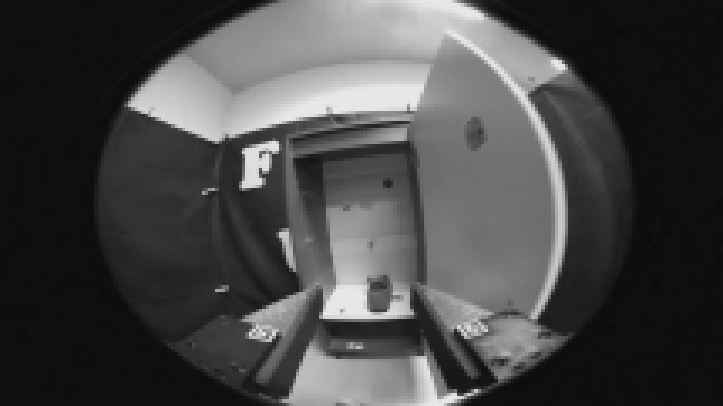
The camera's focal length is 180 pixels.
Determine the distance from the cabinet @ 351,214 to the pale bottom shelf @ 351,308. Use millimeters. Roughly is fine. 409
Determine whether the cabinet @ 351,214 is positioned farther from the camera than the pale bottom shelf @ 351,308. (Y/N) Y
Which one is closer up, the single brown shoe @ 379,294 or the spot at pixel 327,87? single brown shoe @ 379,294
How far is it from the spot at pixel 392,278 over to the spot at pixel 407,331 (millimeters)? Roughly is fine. 272
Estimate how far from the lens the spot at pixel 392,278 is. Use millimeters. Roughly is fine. 713
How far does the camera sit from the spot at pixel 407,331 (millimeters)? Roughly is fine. 558
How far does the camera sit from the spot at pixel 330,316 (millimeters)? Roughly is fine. 466
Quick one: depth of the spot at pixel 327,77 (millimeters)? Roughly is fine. 1032
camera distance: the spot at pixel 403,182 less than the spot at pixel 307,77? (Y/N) Y
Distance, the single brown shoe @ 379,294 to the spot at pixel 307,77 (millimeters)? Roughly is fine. 1670
